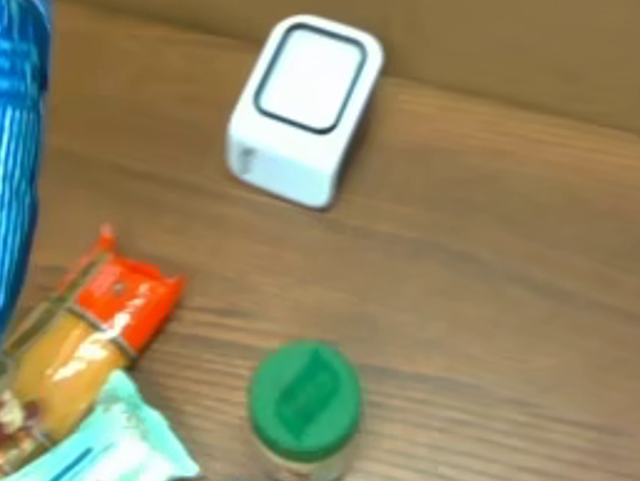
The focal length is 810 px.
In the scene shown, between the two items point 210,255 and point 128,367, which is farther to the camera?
point 210,255

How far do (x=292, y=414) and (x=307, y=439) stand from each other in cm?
1.6

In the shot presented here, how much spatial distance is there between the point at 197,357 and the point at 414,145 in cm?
25.0

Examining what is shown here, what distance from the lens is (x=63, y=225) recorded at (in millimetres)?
631

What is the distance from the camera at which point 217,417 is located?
1.821ft

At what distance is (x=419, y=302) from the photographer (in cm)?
59.8

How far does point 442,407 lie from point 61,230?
316 mm

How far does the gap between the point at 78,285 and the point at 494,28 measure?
37.6 cm

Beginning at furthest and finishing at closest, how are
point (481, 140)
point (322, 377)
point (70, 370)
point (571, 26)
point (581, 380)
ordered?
point (481, 140), point (571, 26), point (581, 380), point (70, 370), point (322, 377)

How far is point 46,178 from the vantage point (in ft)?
2.147

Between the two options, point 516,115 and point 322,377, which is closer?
point 322,377

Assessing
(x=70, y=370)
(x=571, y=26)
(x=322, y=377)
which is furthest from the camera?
(x=571, y=26)

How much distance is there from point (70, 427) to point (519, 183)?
1.253 ft

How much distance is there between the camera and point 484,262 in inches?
24.25

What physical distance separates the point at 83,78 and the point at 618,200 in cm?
46.7

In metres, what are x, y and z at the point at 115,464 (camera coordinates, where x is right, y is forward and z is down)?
(-0.122, 0.490, 0.133)

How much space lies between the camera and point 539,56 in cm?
64.8

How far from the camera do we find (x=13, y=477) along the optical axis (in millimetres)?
483

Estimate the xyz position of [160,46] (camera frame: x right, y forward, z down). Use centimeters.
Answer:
(-14.8, 73.2, -18.1)

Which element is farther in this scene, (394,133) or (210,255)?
(394,133)

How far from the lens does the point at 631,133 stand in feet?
2.232

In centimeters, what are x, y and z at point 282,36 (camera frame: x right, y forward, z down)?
(-2.9, 62.1, -16.0)

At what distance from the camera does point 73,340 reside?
541 millimetres
